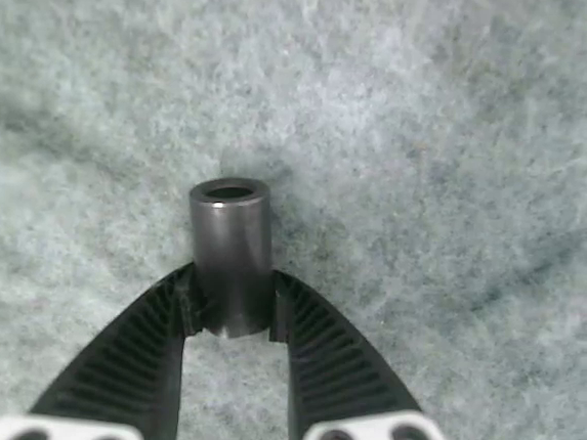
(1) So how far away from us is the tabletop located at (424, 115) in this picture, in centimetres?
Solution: 12
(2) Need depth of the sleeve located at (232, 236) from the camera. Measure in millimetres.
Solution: 102
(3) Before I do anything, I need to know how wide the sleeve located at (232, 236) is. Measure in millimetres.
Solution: 18
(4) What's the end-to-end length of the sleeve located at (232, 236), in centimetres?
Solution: 4
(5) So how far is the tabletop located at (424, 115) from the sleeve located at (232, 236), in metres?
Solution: 0.06
